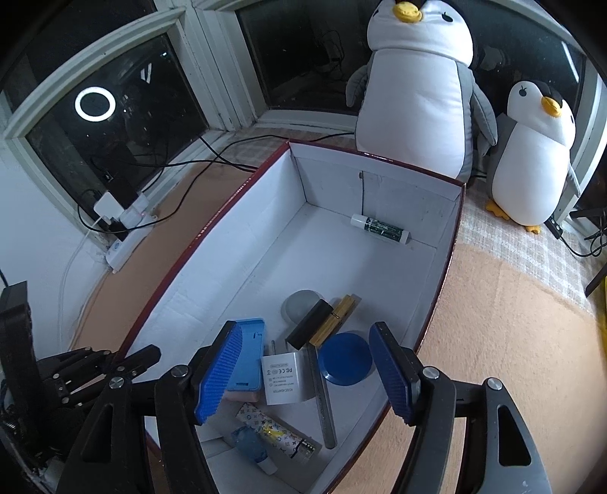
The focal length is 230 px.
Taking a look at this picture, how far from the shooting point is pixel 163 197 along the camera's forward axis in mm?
424

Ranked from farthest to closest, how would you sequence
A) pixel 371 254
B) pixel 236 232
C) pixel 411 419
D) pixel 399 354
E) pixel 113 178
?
pixel 113 178, pixel 371 254, pixel 236 232, pixel 399 354, pixel 411 419

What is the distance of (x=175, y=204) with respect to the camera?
398 mm

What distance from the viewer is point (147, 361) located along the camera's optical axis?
0.16 m

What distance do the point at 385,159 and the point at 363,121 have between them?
12.9cm

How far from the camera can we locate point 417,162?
24.7 cm

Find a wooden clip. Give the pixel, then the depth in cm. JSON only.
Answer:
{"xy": [334, 321], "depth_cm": 22.0}

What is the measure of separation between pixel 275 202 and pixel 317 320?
141 millimetres

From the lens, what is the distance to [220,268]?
23.0cm

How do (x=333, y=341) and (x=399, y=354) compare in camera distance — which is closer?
(x=399, y=354)

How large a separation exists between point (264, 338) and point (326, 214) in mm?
175

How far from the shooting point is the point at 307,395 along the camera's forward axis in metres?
0.19

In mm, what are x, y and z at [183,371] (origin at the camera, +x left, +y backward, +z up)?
(43, -69, -38)

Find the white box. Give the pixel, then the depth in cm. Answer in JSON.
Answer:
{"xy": [379, 197], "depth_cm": 24.0}

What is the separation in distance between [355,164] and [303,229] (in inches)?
4.39

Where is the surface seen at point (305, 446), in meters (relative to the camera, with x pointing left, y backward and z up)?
(0.000, -0.164, -0.164)

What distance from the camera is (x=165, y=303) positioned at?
17.9 centimetres

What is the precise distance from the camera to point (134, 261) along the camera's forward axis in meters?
0.35

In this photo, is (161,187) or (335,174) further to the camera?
(161,187)
